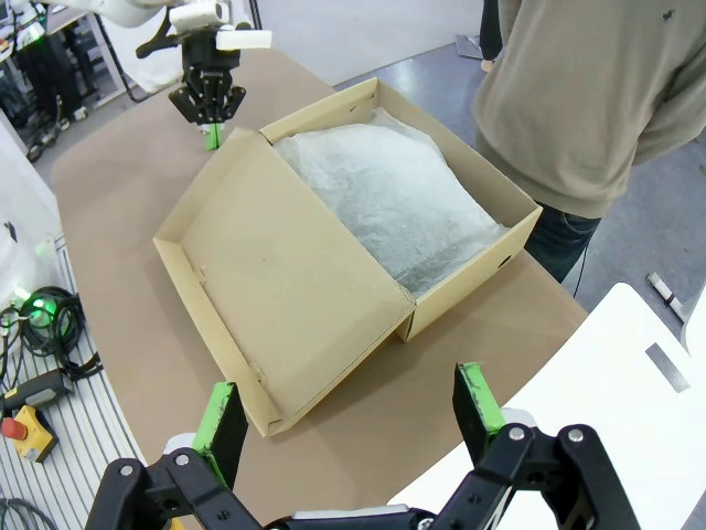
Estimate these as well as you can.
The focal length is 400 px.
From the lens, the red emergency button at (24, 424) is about 50 cm away.
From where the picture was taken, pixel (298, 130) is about 56 cm away.
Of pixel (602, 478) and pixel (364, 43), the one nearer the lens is pixel (602, 478).
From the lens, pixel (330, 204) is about 51 cm away.
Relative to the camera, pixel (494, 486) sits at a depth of 7 cm.
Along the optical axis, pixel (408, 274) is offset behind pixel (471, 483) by 40 cm.
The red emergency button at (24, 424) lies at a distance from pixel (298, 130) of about 69 cm.
